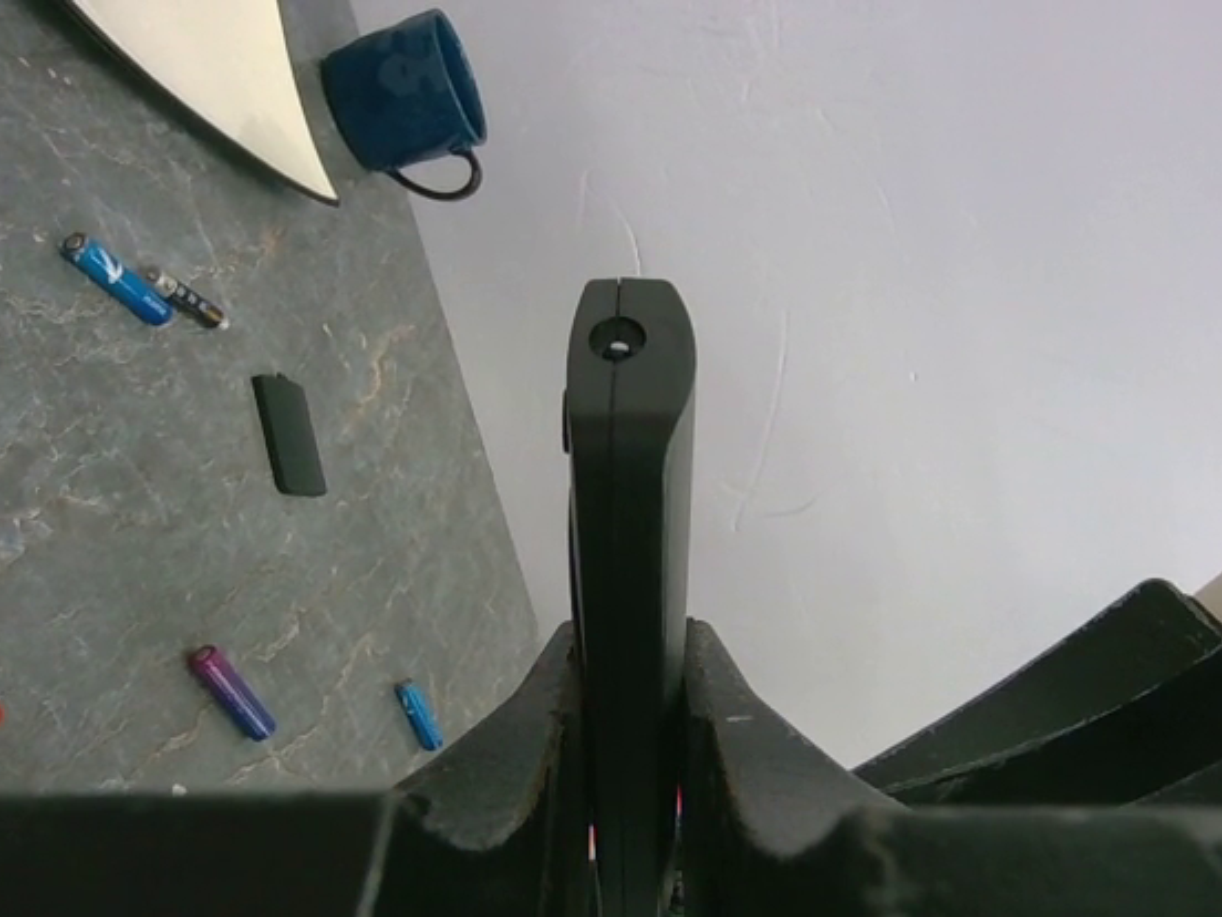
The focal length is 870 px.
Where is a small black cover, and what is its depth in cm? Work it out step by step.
Pixel: (280, 399)
Edge pixels: (275, 376), (303, 495)
Size in pixels = sqrt((303 - 275)^2 + (495 - 376)^2) = 122 px
Physical size: about 5.9 cm
Depth = focal length * physical size / size in pixels = 870 * 5.9 / 122 = 42.1 cm
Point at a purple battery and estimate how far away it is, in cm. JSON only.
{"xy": [211, 665], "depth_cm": 31.1}
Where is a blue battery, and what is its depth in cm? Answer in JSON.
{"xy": [85, 253], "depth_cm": 30.2}
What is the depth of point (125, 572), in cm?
29.1
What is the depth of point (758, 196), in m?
0.731
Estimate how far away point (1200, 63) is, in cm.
68.2
